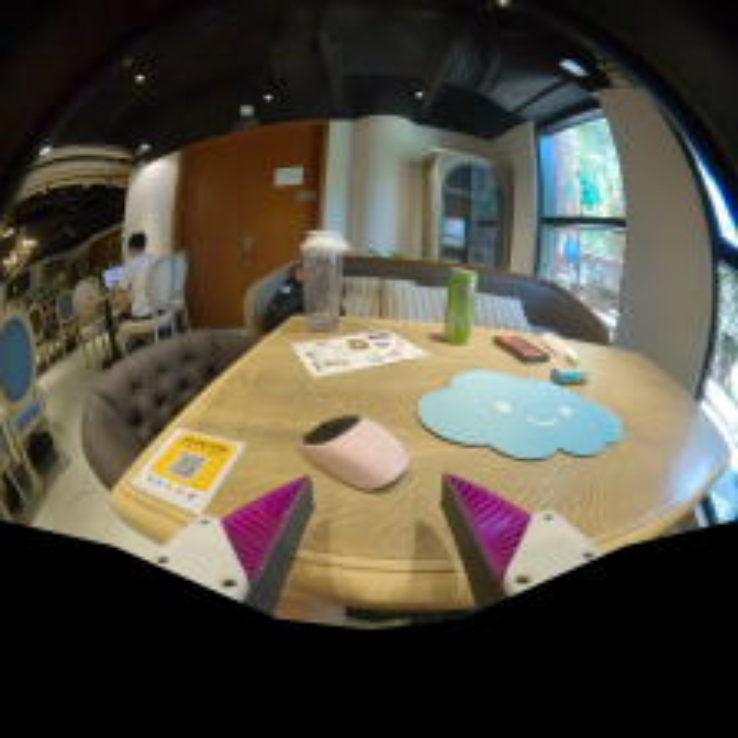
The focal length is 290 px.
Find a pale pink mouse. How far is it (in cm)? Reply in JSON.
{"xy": [357, 449], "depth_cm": 24.0}
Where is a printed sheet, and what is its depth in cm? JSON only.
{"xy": [357, 350], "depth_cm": 52.1}
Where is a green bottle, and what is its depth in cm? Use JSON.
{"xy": [456, 308], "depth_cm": 55.2}
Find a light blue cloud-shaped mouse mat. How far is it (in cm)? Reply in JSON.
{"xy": [518, 413], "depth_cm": 33.8}
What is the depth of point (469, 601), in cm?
13.1
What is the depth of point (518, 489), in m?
0.22
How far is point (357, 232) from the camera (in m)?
2.73
